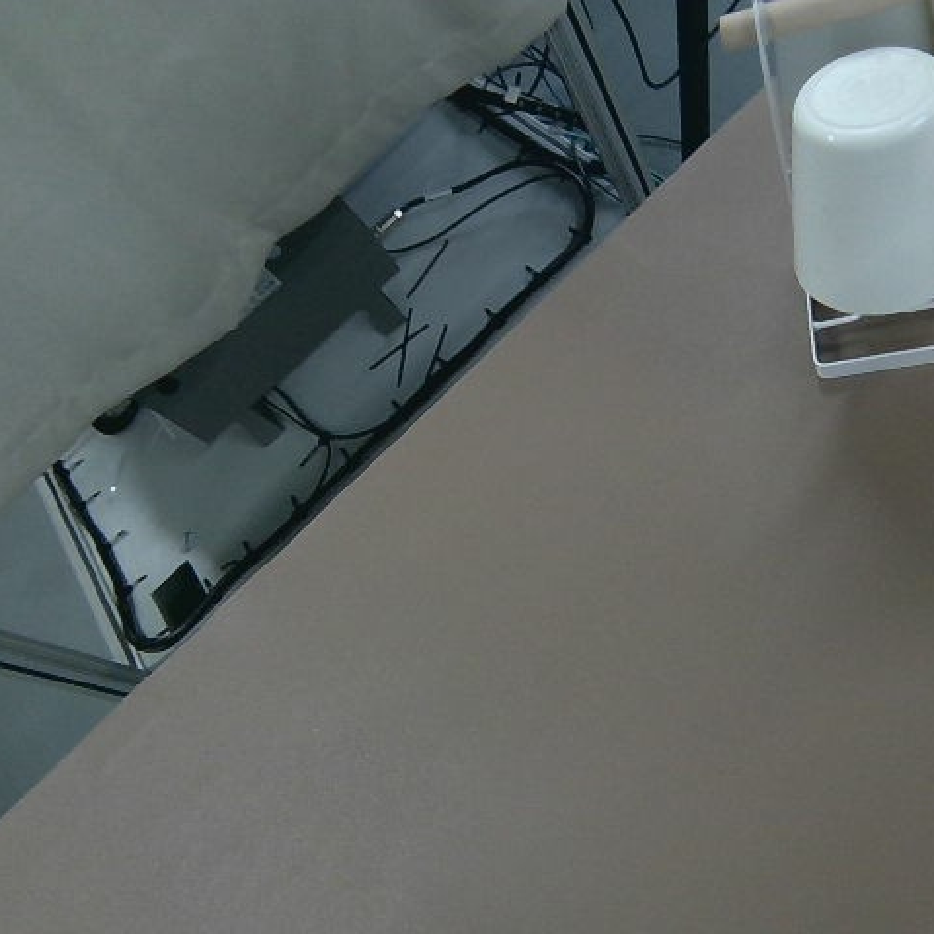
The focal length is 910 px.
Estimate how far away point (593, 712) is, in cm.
45.8
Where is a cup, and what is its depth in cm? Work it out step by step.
Pixel: (882, 197)
Opposite edges: (877, 49), (887, 312)
Size in the image = √((887 - 877)² + (312 - 49)²) = 263 px
Actual size ≈ 10.5 cm
Distance = focal length · actual size / size in the image = 910 · 10.5 / 263 = 36.3 cm
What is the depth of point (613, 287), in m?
0.581
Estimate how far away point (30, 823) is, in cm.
57.7
